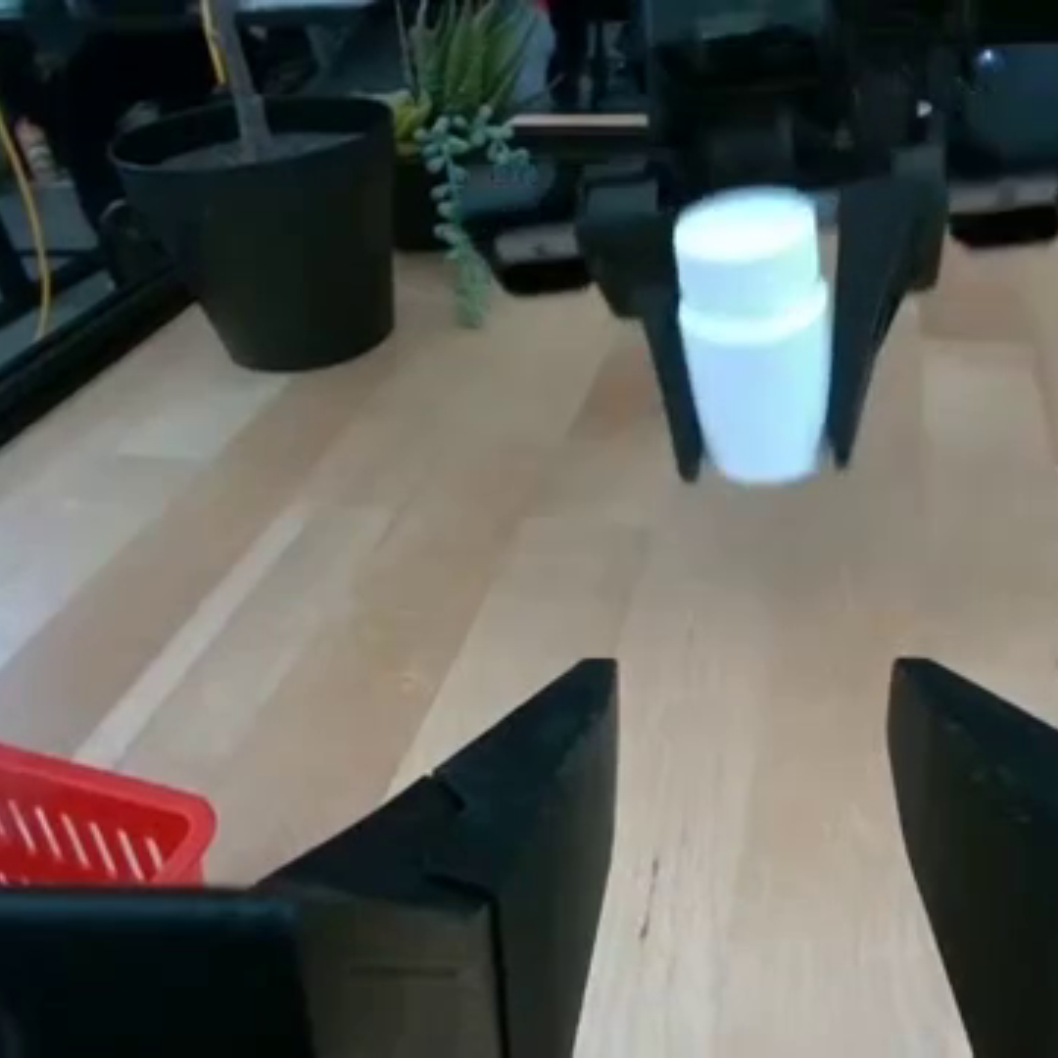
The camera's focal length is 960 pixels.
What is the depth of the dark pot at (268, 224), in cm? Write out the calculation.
Real size ≈ 9.2 cm
Opposite edges: (162, 242), (388, 228)
Size in the image = √((388 - 162)² + (242 - 228)²) = 226 px
Depth = focal length · real size / size in the image = 960 · 9.2 / 226 = 39.1 cm
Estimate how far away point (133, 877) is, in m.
0.182
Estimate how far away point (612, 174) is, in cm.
28.5
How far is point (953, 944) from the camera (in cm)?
8.6
